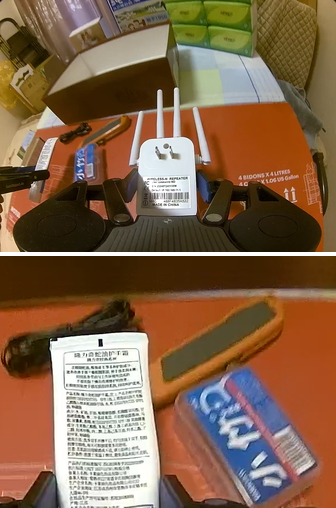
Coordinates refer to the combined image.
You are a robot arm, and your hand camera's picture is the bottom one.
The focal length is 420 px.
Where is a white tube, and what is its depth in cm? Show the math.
Location: (104, 452)
Opposite edges: (54, 468), (159, 463)
Apparent size = sqrt((159 - 54)^2 + (468 - 463)^2) = 105 px
Real size ≈ 3.9 cm
Distance = focal length * real size / apparent size = 420 * 3.9 / 105 = 15.6 cm
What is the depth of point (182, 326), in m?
0.304
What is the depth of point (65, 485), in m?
0.149
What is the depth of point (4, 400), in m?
0.266
